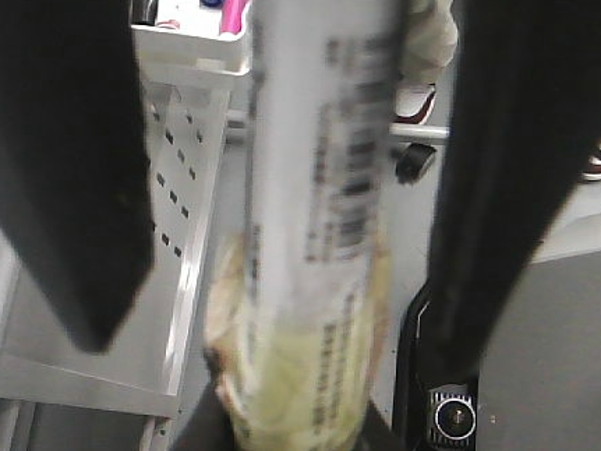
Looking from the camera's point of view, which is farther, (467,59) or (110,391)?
(110,391)

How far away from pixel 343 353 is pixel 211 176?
2.051ft

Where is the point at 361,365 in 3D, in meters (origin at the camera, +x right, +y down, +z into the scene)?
(0.008, 0.017, 0.085)

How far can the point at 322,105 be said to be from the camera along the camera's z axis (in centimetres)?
6.5

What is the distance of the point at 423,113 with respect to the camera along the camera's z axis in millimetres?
1131

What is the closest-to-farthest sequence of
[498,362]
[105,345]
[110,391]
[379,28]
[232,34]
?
1. [379,28]
2. [105,345]
3. [232,34]
4. [110,391]
5. [498,362]

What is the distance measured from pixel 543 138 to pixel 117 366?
47.7cm

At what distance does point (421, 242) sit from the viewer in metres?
1.103

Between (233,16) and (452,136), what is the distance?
39.7 centimetres

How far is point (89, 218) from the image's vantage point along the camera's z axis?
7.5 centimetres

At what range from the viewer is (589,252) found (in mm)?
630

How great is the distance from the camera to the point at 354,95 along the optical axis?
65 millimetres

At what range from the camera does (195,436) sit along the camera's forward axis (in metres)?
0.092

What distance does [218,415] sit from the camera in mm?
98

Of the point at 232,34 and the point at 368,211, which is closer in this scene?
the point at 368,211

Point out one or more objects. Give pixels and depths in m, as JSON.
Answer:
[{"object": "taped marker", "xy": [310, 214], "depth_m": 0.071}]

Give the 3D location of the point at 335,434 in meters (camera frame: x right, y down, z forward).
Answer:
(0.004, 0.027, 0.088)
